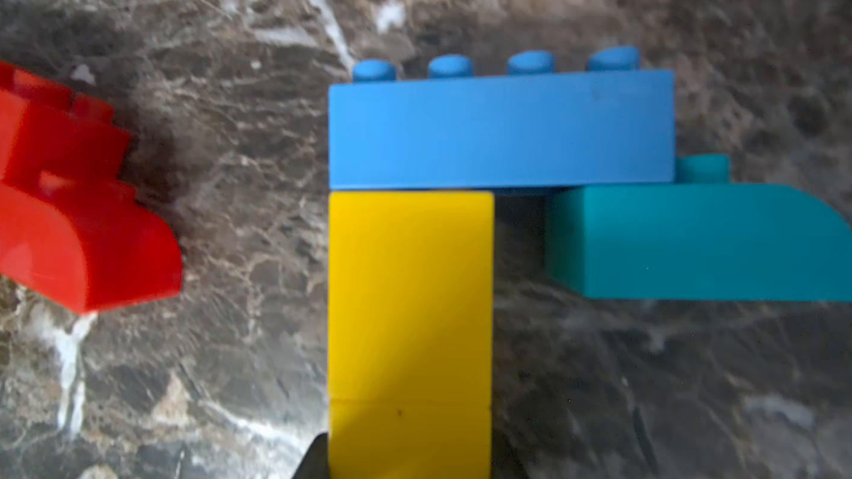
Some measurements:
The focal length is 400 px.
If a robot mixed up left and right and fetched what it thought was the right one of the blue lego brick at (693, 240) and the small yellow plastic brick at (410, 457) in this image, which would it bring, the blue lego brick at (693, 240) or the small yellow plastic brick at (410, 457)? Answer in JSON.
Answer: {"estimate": "the small yellow plastic brick"}
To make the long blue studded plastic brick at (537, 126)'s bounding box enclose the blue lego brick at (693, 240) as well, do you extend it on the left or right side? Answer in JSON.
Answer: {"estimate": "right"}
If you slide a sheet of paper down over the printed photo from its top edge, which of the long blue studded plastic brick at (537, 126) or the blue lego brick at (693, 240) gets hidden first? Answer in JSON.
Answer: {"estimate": "the long blue studded plastic brick"}
